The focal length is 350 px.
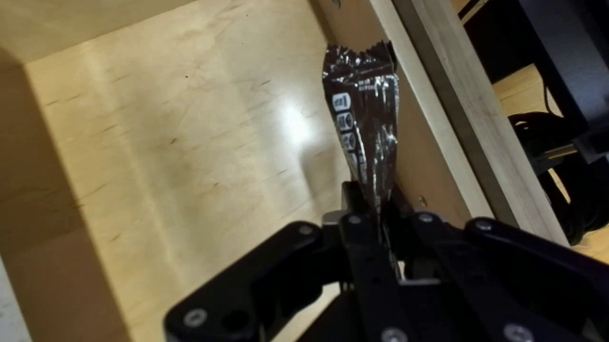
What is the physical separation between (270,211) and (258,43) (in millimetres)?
139

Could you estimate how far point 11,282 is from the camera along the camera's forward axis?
258 mm

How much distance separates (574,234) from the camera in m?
0.31

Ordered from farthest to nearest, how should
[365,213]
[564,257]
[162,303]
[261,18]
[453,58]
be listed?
1. [261,18]
2. [162,303]
3. [453,58]
4. [365,213]
5. [564,257]

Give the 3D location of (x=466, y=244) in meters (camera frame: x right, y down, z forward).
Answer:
(0.047, 0.023, 0.103)

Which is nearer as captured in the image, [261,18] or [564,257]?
[564,257]

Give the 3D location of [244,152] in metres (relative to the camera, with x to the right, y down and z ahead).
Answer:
(-0.051, -0.012, 0.279)

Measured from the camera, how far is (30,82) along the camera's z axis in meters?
0.28

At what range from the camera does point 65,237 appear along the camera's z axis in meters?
0.27

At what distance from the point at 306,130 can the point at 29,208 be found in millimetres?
220

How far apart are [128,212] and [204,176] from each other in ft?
0.21

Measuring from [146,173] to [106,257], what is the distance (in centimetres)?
7.0

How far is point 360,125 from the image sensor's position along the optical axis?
0.15m

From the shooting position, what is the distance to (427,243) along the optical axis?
0.11 metres

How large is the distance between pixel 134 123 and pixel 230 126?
76 millimetres

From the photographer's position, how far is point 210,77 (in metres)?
0.28

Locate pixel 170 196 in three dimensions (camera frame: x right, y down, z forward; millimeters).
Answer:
(-108, 24, 273)

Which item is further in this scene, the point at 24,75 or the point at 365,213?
the point at 24,75

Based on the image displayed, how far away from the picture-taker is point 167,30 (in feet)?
0.94

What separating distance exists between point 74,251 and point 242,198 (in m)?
0.13

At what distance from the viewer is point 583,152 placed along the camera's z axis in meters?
0.20

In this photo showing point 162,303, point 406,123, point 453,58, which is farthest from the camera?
point 162,303

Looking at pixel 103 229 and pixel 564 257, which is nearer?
pixel 564 257
